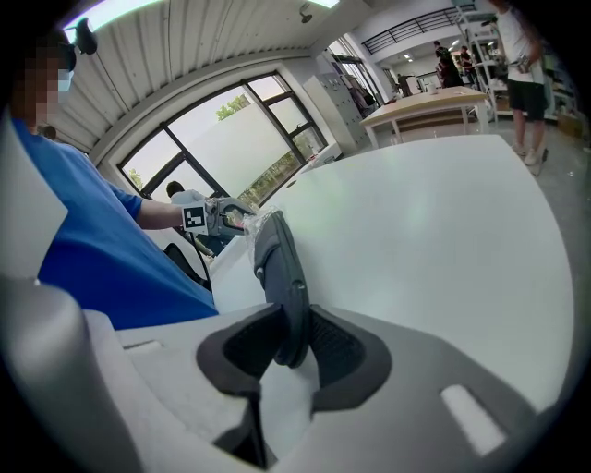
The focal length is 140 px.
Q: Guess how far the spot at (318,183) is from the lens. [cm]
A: 41.9
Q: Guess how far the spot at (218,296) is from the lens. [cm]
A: 31.4
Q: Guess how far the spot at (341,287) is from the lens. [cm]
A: 15.0
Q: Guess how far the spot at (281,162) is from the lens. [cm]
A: 256.6
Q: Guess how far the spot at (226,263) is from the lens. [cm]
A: 42.9
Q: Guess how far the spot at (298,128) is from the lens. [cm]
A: 257.4
